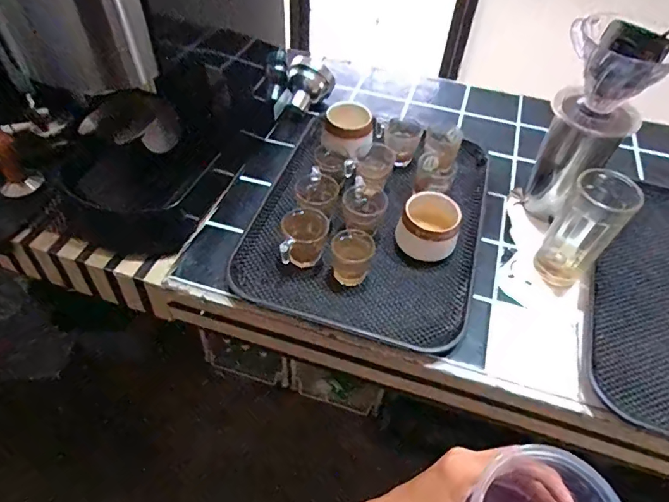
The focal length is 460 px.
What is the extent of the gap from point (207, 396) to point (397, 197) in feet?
3.210

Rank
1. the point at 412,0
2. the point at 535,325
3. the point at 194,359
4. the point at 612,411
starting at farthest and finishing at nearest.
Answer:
the point at 412,0
the point at 194,359
the point at 535,325
the point at 612,411

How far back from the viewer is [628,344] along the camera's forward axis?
0.532 m

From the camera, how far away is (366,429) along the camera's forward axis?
1339 millimetres

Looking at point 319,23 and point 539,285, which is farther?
point 319,23

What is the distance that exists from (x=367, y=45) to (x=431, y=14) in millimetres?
287

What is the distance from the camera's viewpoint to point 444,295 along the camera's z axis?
56.7cm

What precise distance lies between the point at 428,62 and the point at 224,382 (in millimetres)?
1505

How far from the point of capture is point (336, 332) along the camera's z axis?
0.530m

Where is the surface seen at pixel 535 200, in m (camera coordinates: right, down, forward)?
(0.287, -0.073, 0.654)

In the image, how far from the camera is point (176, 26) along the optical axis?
2.058ft

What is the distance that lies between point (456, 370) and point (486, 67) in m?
1.716

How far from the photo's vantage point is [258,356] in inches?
54.12

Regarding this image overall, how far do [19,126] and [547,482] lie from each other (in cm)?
80.0

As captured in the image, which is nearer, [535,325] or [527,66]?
[535,325]

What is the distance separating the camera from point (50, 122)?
0.692 meters

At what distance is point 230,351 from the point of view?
1353 mm

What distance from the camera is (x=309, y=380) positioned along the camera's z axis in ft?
4.681

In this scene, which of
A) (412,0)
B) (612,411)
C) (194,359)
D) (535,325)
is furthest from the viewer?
(412,0)

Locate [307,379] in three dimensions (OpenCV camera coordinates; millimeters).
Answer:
(-84, 399, 1428)

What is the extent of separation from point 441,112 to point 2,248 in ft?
2.337

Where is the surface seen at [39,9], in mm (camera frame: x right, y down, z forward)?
(-285, -234, 443)

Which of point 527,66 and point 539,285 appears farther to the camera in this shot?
point 527,66
